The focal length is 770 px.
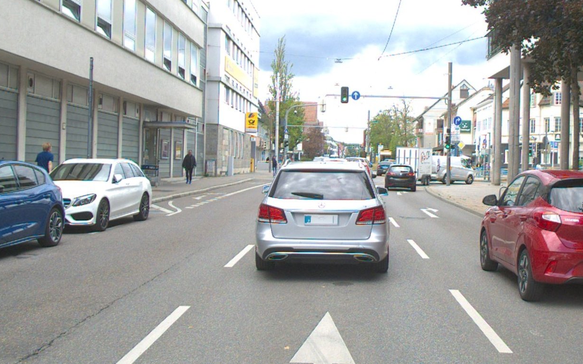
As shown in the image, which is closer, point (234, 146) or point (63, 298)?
point (63, 298)

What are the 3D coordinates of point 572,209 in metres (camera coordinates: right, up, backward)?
(3.00, -0.29, -8.03)

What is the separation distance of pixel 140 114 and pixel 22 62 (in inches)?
566

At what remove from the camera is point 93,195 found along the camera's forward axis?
16107mm

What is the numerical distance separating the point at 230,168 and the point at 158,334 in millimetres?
52062

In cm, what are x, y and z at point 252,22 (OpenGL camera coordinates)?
(-367, 1426, -7171)

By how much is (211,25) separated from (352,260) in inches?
1815

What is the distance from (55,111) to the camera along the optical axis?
2594cm

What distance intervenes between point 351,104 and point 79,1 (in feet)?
88.7

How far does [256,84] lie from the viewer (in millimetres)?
74649

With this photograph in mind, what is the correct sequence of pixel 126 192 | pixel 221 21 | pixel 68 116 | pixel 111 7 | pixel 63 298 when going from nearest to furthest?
1. pixel 63 298
2. pixel 126 192
3. pixel 68 116
4. pixel 111 7
5. pixel 221 21

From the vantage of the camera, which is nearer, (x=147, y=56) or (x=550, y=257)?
(x=550, y=257)

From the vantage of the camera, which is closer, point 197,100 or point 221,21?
point 197,100

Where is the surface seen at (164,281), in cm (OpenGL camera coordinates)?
(-158, -118, -973)

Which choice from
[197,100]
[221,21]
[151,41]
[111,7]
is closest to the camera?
[111,7]

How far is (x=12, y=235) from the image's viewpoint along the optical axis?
469 inches

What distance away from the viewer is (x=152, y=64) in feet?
113

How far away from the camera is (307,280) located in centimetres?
977

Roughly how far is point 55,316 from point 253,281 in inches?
109

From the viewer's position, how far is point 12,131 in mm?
22593

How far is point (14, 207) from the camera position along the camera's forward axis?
39.5 ft

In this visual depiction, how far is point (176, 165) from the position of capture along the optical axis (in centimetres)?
4474

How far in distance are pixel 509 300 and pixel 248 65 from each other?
62541 mm
